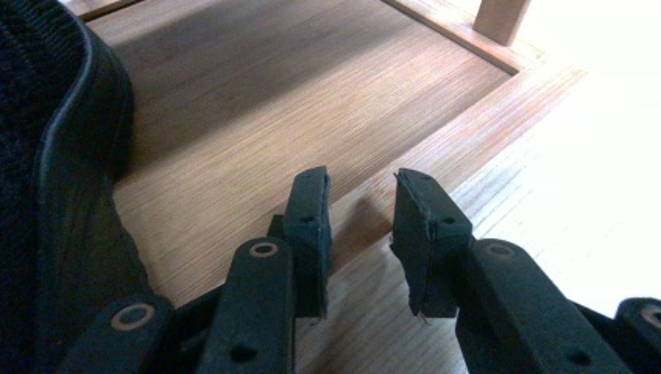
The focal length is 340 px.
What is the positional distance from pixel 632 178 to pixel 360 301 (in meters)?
0.114

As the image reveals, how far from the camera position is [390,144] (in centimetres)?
13.7

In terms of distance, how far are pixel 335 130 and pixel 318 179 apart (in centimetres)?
5.4

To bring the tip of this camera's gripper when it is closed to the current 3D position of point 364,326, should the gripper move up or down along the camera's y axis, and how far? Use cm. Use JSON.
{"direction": "down", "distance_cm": 3.5}

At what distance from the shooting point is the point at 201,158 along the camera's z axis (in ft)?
0.450

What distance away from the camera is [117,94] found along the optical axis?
146mm

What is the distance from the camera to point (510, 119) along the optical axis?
0.440 feet

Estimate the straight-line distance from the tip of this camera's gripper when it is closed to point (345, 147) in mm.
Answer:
34

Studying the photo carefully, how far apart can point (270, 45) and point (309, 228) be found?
0.133 meters

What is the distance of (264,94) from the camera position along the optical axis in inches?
6.14

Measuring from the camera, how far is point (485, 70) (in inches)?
6.13

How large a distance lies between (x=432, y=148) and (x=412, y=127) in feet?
0.057

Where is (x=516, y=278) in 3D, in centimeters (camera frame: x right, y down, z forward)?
(3.3, 1.6, 6.0)

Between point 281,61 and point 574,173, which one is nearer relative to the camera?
point 574,173

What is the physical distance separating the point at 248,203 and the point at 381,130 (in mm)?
61

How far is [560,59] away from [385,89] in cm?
7.9

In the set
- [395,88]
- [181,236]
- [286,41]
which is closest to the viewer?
[181,236]

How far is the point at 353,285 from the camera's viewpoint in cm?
10.9

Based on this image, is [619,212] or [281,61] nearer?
[619,212]

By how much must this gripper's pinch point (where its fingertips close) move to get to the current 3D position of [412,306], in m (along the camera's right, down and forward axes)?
(0.014, 0.027, -0.015)

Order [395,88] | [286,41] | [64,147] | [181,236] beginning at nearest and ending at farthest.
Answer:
1. [64,147]
2. [181,236]
3. [395,88]
4. [286,41]

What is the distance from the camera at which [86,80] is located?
12.4 cm

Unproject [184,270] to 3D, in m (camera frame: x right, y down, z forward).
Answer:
(-0.048, 0.027, 0.112)

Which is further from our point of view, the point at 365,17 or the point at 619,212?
the point at 365,17

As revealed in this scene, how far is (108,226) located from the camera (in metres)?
0.092

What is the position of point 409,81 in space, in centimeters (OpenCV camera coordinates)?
(3.6, -4.9, 15.5)

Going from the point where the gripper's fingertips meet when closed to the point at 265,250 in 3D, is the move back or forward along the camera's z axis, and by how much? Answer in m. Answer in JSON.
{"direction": "back", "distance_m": 0.042}
